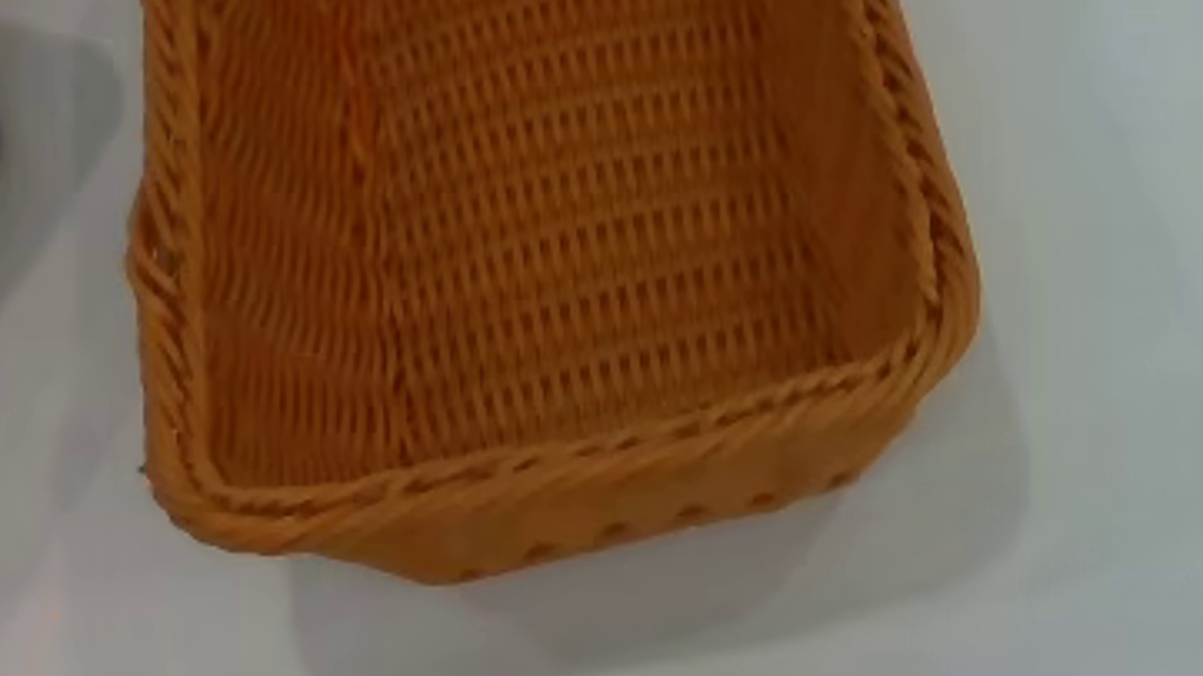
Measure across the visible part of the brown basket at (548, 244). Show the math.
Real span ≈ 19.7 cm
Opposite edges: (145, 181), (894, 4)
Apparent span = √((894 − 145)² + (181 − 4)²) = 770 px
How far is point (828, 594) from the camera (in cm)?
52.9
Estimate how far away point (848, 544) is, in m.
0.54
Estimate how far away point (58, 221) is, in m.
0.62
